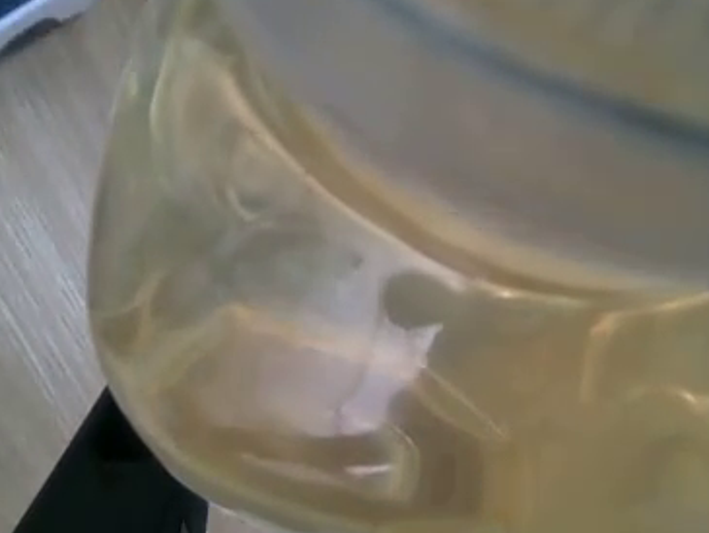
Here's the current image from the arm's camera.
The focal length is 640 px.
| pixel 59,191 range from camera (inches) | 14.1 |
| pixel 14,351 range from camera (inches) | 13.0 |
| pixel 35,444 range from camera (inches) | 13.1 |
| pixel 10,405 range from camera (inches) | 12.8 |
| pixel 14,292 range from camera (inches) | 13.2 |
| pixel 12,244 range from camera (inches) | 13.3 |
